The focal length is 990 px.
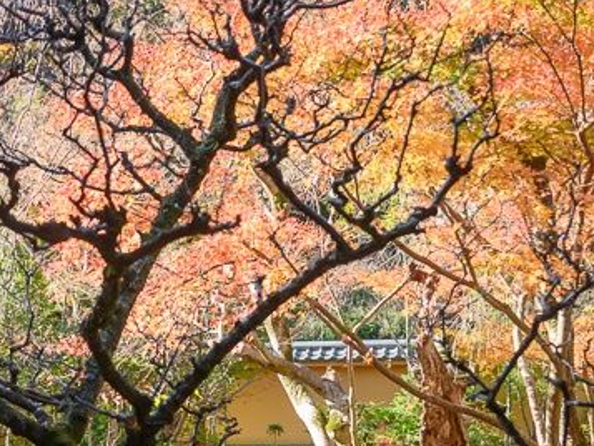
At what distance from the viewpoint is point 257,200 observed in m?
8.10

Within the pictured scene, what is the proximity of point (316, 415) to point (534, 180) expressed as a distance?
4.68 metres

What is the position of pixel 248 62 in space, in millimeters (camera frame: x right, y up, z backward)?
(-179, 568, -3590)

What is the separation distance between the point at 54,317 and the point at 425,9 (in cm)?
608

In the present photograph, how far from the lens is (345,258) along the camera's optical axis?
12.1 feet

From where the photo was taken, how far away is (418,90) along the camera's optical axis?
21.8ft

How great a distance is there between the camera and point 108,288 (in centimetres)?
360

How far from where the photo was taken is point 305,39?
6.66 metres

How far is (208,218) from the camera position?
3.62m

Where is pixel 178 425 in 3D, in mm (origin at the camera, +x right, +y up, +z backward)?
(-1722, -2941, -14123)

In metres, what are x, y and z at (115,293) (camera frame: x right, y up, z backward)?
(-0.68, -0.26, -3.63)

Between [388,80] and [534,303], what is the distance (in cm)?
230

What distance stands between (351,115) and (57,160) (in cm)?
433

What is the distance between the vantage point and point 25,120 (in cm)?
846

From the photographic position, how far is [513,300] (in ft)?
29.4

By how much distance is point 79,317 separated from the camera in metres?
11.0
